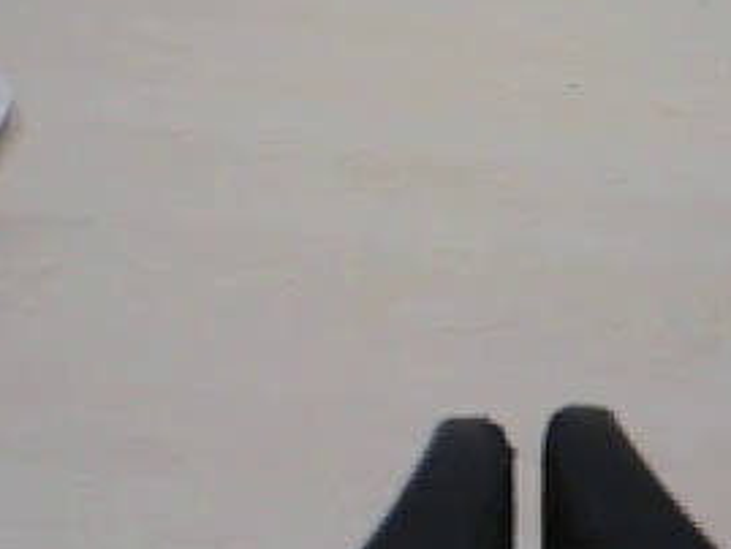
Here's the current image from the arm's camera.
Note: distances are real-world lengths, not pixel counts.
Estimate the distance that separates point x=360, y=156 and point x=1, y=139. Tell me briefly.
Approximately 12.8 cm.
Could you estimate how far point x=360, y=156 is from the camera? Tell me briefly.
Roughly 50.1 cm.
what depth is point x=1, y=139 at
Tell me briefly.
Close to 48.9 cm.
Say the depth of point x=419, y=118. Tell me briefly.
Depth: 52.6 cm.
